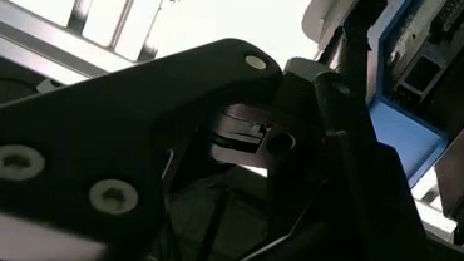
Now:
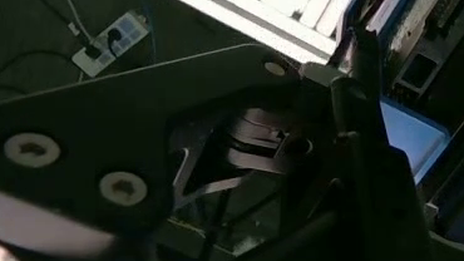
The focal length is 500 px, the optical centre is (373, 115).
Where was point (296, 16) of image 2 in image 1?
hidden
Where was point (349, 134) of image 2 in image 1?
on the gripper
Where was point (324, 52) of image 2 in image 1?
hidden
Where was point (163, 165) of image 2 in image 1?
on the gripper
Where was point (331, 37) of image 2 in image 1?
hidden
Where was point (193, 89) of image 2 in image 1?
on the gripper
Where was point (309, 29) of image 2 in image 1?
hidden
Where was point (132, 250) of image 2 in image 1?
on the gripper
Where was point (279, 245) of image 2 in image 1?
on the gripper
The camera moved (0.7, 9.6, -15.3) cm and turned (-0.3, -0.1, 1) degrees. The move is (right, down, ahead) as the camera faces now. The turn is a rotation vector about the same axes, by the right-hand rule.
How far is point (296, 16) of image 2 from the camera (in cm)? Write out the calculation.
Same point in image 1: hidden, so can't triangulate
Depth ≈ 46.7 cm
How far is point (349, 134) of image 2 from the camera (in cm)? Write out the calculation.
Same point in image 1: it moves with the camera, so can't triangulate
Depth ≈ 9.4 cm
